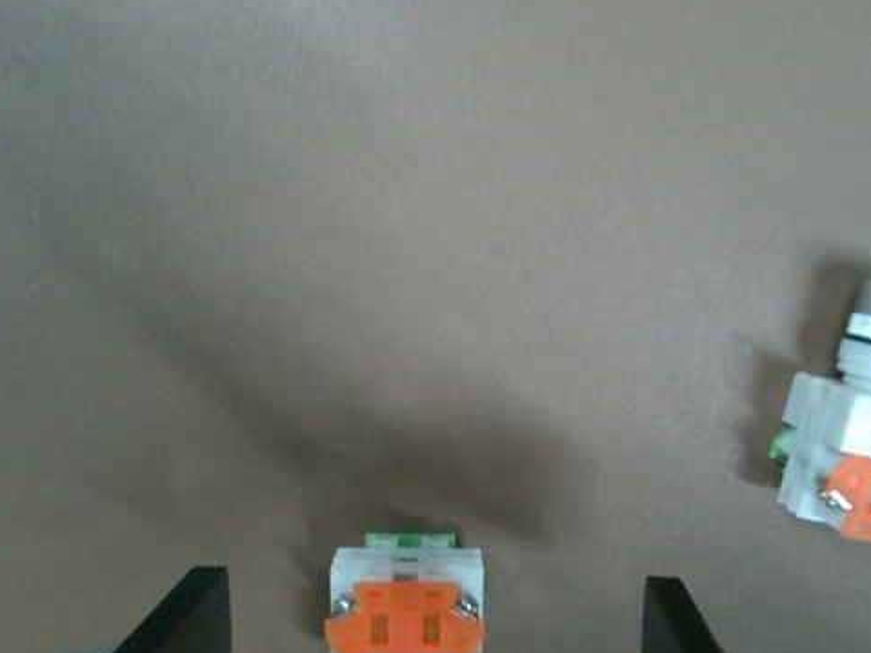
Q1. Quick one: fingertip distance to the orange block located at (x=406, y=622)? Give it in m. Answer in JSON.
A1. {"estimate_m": 0.010}

